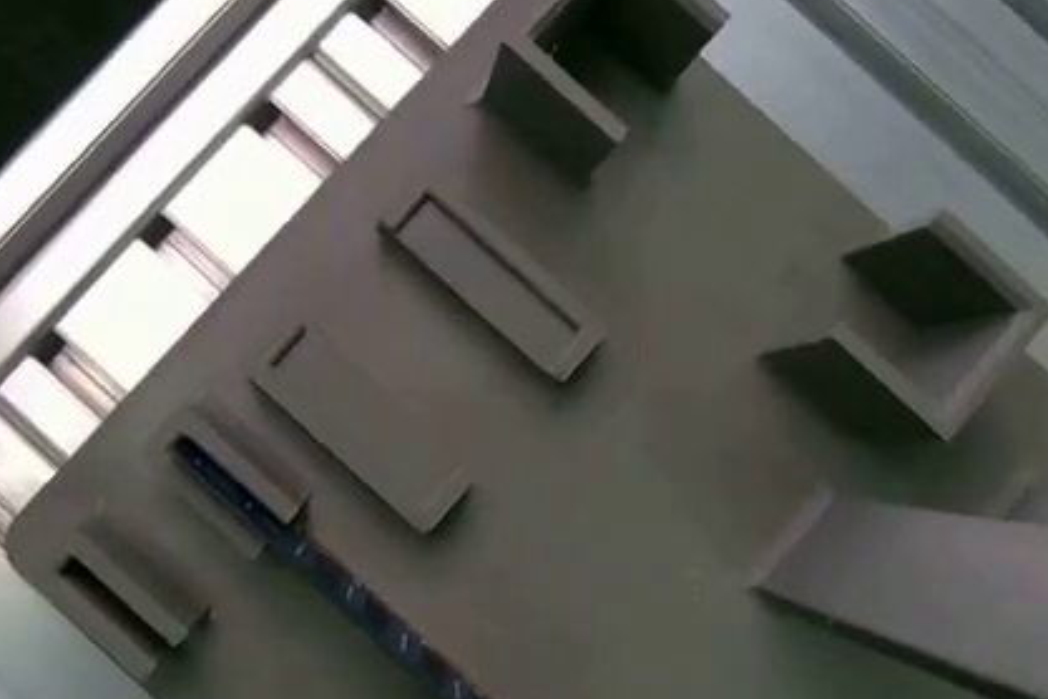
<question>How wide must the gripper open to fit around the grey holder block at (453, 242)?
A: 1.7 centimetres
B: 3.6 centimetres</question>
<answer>A</answer>
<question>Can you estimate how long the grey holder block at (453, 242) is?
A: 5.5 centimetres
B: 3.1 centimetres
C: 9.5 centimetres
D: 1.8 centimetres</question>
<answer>A</answer>
